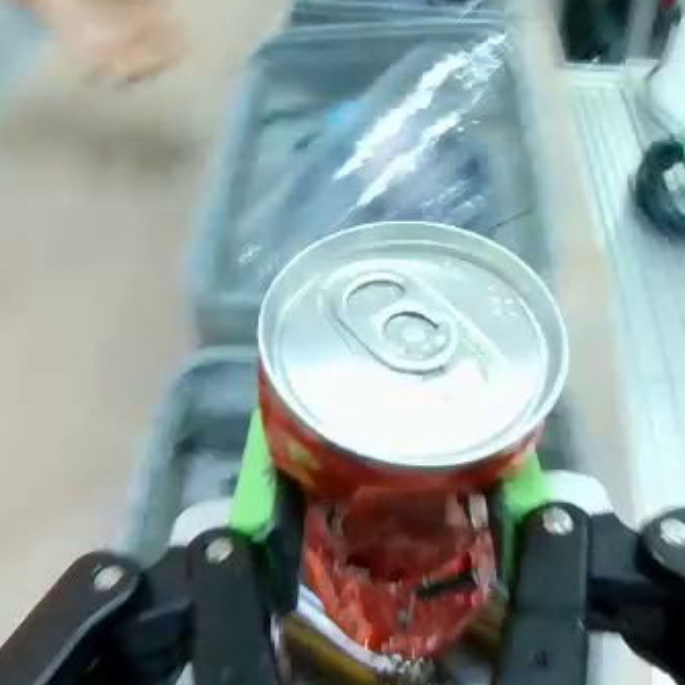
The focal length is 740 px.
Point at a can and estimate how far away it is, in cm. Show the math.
Location: (409, 337)
Edge pixels: (259, 365), (567, 350)
Apparent size = √((567 - 259)² + (365 - 350)²) = 308 px
Real size ≈ 4.7 cm
Depth = focal length × real size / apparent size = 740 × 4.7 / 308 = 11.3 cm
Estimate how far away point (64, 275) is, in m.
0.54
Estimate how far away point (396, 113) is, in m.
0.61
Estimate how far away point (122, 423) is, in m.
0.46
